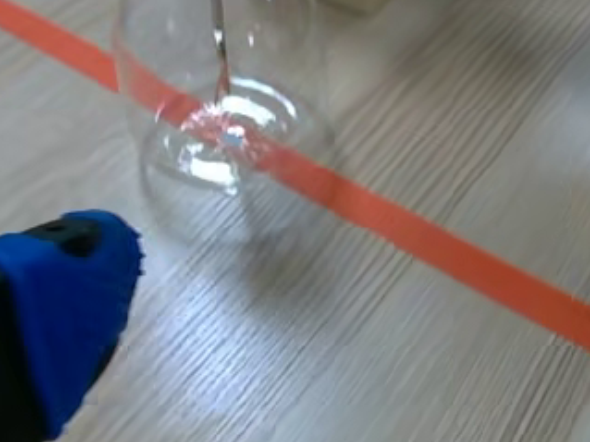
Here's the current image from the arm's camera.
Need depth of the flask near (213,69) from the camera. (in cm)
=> 29.8
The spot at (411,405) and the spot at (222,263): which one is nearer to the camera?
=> spot at (411,405)
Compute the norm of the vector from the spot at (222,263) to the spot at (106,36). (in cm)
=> 17.4
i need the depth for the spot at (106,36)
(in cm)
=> 41.4
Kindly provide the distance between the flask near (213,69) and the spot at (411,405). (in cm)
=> 15.4
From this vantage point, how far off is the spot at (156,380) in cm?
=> 28.4
